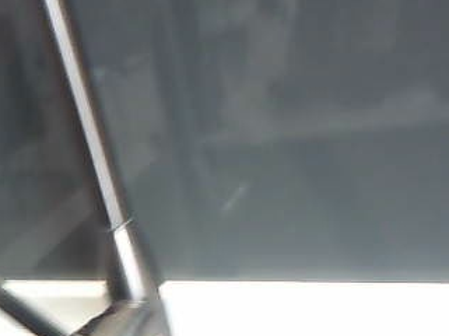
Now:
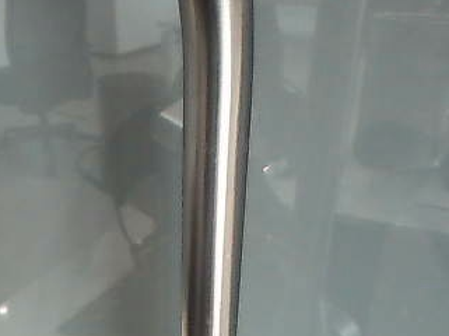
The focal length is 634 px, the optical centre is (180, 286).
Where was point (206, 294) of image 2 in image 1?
[84, 123]
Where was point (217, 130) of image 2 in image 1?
[55, 6]
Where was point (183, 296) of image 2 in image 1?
[72, 130]
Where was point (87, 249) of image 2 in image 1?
[21, 155]
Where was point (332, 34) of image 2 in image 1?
out of view
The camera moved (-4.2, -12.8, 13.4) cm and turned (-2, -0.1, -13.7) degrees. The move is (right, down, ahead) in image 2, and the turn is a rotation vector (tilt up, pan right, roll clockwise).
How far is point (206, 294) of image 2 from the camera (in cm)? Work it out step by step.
Match in image 1: (84, 123)
Lens distortion: small
With the camera's turn undone = (84, 123) rotated by (2, 0.1, 13.7) degrees = (129, 81)
Disparity in y = 81 - 294 = -213 px
Pixels from centre = 81 - 286 = -205 px
Depth = (focal length * move down - pixels from centre * move ahead) / disparity = (634 * (-12.8) - (-205) * 13.4) / (-213) = (-8115.2 - (-2747)) / (-213) = -5368.2 / (-213) = 25.2 cm
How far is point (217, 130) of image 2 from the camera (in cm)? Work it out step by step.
Match in image 1: (55, 6)
Lens distortion: small
With the camera's turn undone = (55, 6) rotated by (2, 0.1, 13.7) degrees = (128, -43)
Disparity in y = -43 - 130 = -173 px
Pixels from centre = -43 - 286 = -329 px
Depth = (focal length * move down - pixels from centre * move ahead) / disparity = (634 * (-12.8) - (-329) * 13.4) / (-173) = (-8115.2 - (-4408.6)) / (-173) = -3706.6 / (-173) = 21.4 cm
